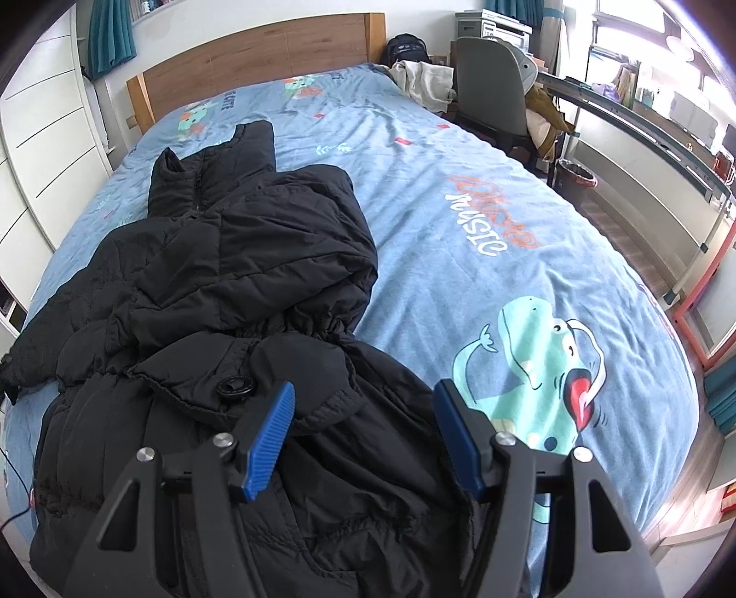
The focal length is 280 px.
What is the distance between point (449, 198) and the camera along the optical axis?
0.41 m

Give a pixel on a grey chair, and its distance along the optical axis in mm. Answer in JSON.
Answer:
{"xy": [492, 88], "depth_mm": 839}

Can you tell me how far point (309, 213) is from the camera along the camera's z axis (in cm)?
26.8

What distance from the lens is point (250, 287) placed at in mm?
228

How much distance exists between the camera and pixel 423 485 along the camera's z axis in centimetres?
15.8

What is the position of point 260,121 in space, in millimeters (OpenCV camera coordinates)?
(-208, -380, 456)

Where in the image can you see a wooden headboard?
(258, 55)

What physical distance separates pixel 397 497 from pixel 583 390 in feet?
0.71

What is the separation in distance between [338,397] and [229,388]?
7.6 cm

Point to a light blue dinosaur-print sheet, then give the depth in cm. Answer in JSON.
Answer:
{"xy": [506, 193], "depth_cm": 42.6}

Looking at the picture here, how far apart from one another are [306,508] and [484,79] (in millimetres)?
1438

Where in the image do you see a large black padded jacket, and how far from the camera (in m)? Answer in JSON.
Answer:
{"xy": [221, 285], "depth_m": 0.229}

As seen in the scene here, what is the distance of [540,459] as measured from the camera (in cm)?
6.6

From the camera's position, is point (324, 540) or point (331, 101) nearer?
point (324, 540)

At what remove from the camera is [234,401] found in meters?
0.17

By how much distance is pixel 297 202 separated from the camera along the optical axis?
0.28 m

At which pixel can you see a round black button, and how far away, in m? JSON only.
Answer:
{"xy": [236, 385], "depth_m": 0.173}

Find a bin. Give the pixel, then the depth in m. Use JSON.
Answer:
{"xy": [575, 177], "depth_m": 1.038}

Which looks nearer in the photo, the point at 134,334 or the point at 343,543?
the point at 343,543

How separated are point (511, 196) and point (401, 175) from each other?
0.661 ft

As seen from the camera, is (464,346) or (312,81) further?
(312,81)

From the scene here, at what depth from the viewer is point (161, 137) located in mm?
914

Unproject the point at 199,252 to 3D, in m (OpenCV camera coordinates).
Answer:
(-0.165, -0.057, 0.247)
